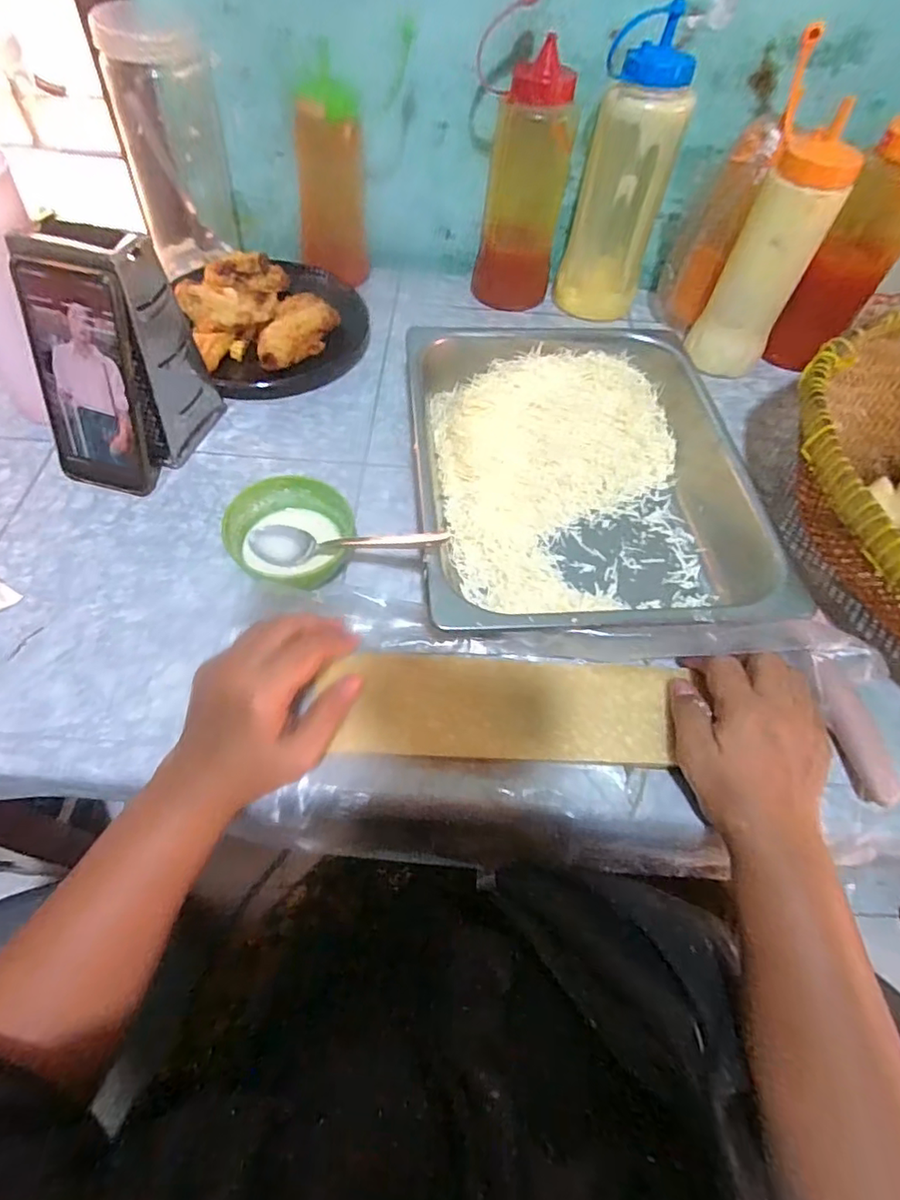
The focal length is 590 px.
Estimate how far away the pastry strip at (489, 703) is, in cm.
38.8
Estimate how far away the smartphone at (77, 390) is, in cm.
44.8
